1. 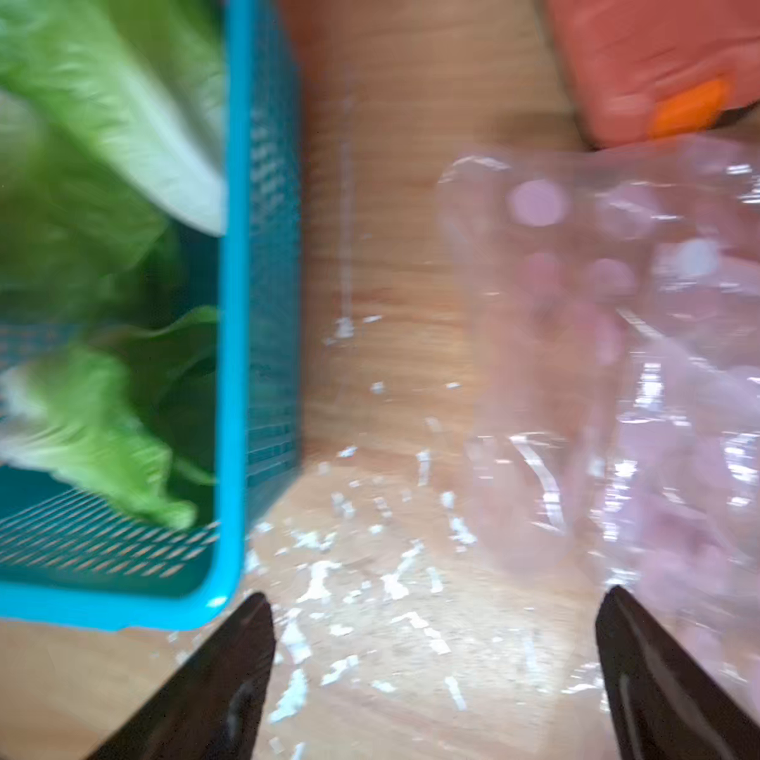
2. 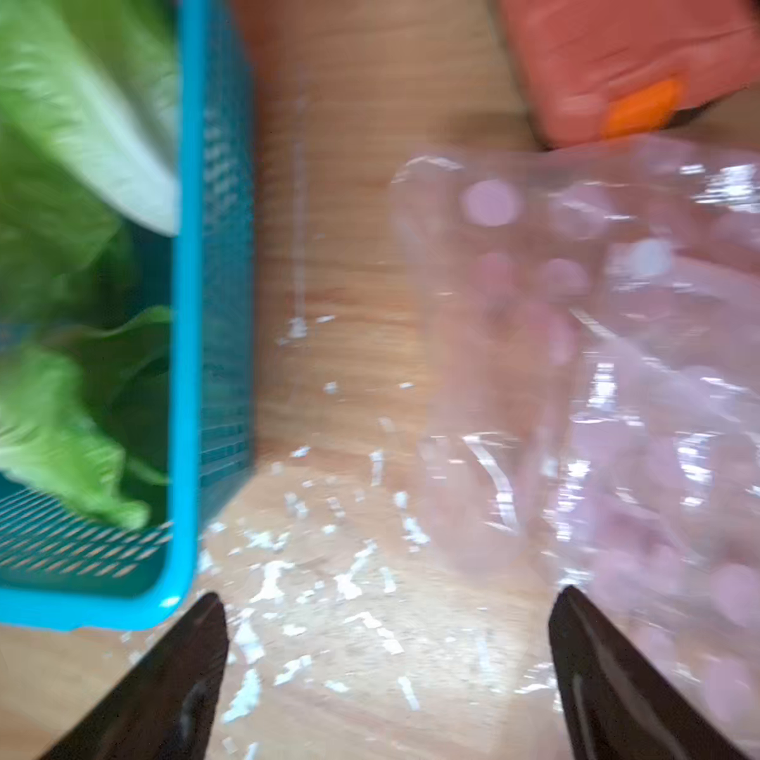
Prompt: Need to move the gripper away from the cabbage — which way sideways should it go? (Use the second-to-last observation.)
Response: right

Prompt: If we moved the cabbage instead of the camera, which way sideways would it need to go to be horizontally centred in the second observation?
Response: right

